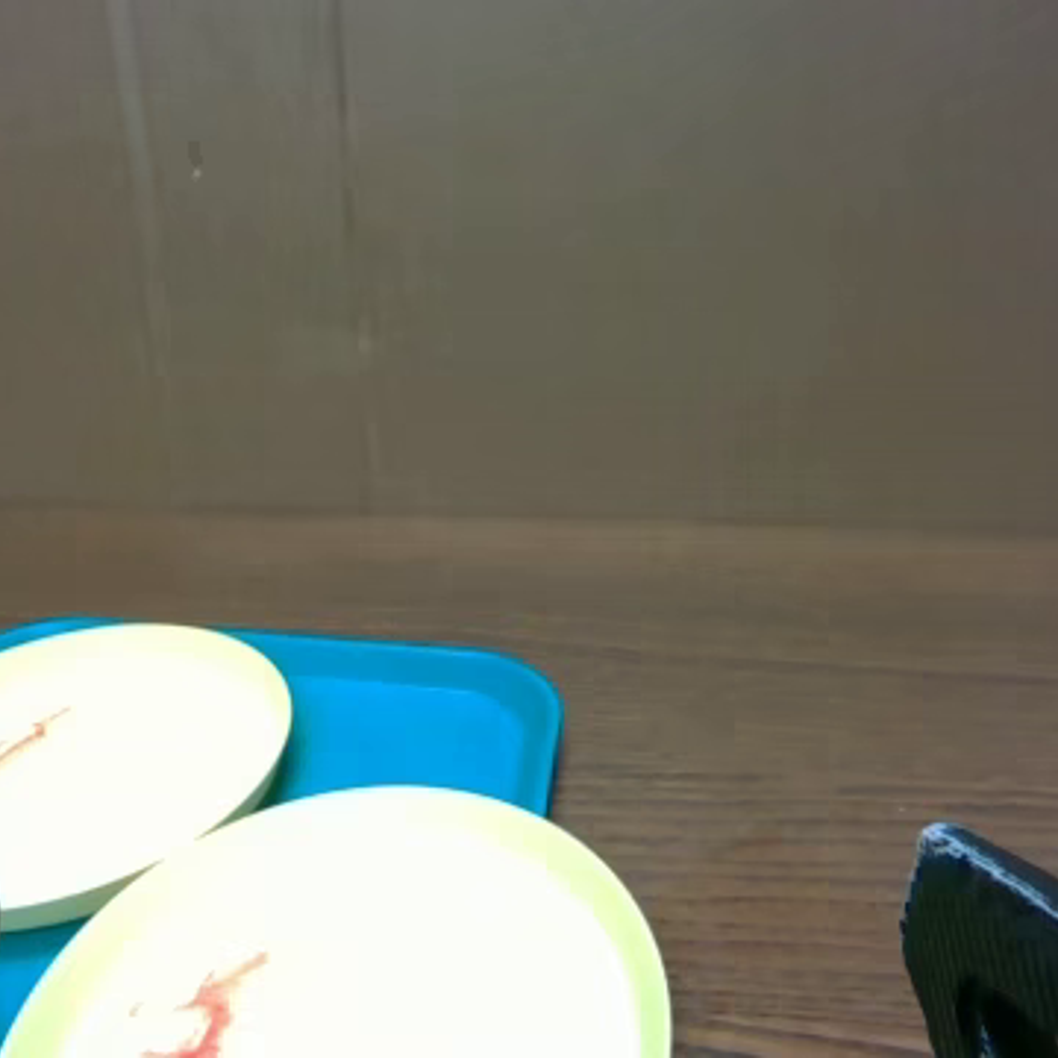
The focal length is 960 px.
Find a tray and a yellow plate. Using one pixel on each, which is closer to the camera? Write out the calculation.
Tray: at (415, 715), depth: about 42.7 cm
Yellow plate: at (389, 921), depth: about 31.1 cm
Comparison: 31.1 < 42.7
Answer: yellow plate
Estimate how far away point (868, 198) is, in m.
0.52
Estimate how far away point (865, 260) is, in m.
0.53
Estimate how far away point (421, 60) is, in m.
0.54
